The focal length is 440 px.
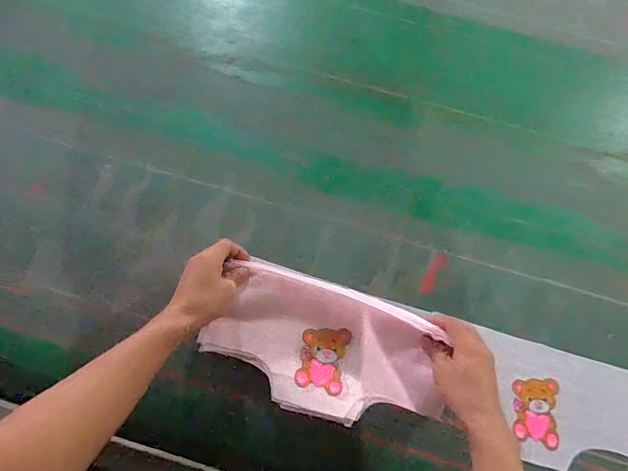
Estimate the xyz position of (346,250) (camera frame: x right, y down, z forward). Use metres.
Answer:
(0.049, 0.022, 0.671)

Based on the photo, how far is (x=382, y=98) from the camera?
0.839 metres

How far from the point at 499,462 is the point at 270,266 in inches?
13.29

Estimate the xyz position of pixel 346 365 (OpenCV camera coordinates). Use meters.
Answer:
(0.041, 0.167, 0.569)

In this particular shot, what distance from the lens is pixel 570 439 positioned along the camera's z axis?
0.586m

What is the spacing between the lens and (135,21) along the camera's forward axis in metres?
1.072

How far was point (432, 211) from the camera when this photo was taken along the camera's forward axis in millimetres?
712

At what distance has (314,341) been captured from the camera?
1.885 feet

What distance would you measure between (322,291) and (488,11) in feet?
2.735

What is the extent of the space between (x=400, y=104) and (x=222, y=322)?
522 mm

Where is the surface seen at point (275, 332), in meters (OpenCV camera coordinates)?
(-0.050, 0.127, 0.572)

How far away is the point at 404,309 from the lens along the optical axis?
0.575 metres

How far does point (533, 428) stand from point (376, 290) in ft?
0.869

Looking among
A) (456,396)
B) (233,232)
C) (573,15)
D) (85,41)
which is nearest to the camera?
(456,396)

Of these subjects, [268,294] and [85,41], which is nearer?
[268,294]

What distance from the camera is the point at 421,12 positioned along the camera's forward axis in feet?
3.069

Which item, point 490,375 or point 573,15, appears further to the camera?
point 573,15

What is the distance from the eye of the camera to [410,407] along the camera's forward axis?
55.0cm

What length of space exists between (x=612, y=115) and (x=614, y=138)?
1.98 inches

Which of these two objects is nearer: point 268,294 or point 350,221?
point 268,294

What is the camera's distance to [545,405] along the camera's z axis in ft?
1.960

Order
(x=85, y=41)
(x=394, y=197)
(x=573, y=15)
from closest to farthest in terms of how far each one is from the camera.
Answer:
(x=394, y=197) < (x=573, y=15) < (x=85, y=41)

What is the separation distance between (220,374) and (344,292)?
0.189 metres
